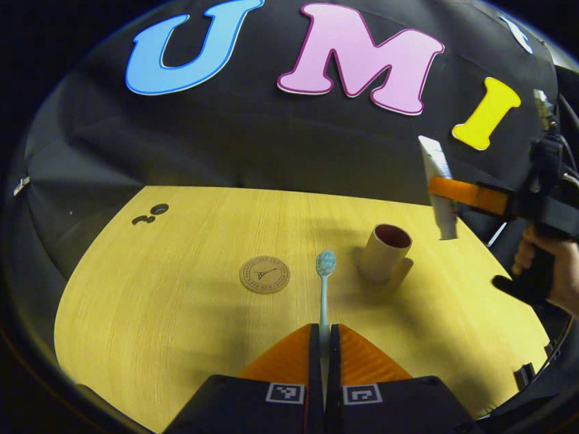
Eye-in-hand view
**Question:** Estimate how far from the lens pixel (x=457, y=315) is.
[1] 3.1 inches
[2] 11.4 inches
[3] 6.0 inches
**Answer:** 2

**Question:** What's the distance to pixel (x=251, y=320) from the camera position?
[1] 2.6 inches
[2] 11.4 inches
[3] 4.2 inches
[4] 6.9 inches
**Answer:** 2

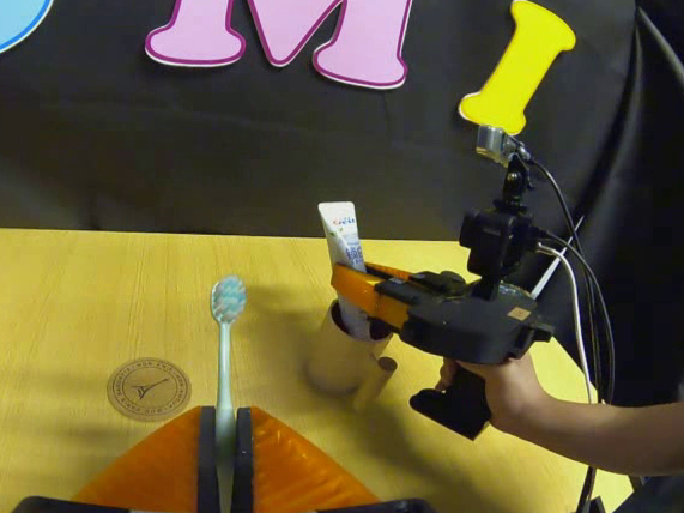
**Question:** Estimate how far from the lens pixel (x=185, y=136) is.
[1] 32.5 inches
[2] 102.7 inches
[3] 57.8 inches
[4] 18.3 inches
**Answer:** 4

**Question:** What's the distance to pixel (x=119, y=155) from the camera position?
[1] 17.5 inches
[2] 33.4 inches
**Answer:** 1

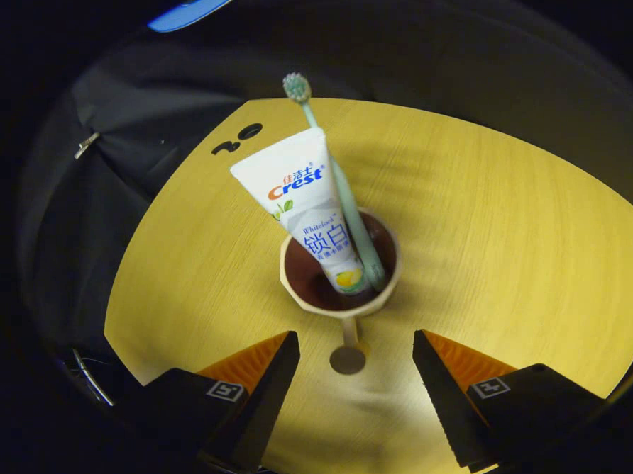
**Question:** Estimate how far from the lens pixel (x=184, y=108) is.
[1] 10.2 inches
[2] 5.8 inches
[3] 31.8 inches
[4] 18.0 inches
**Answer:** 4

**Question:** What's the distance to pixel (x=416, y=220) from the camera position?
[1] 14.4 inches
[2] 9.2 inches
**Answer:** 2

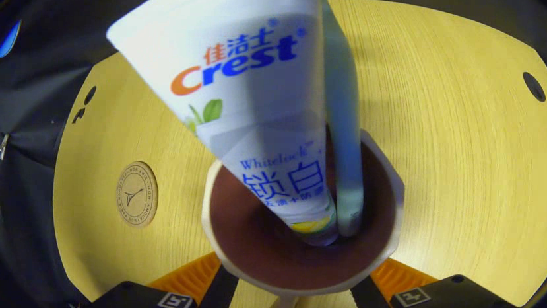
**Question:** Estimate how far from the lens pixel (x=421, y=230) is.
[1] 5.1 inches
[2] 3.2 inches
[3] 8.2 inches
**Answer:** 1

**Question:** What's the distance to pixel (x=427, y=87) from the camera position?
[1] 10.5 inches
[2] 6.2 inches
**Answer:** 2

